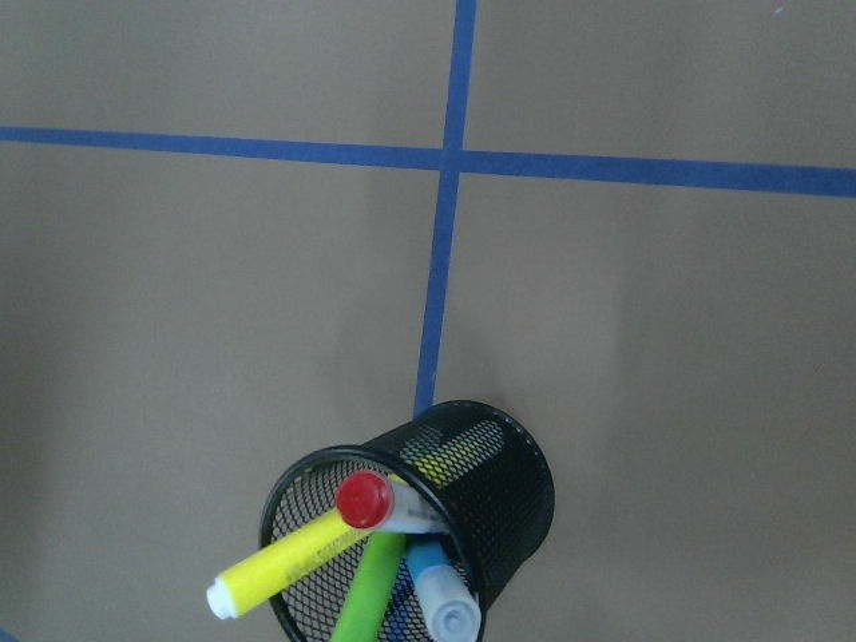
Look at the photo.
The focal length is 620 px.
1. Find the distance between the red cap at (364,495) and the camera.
171 mm.
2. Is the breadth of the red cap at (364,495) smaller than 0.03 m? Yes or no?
Yes.
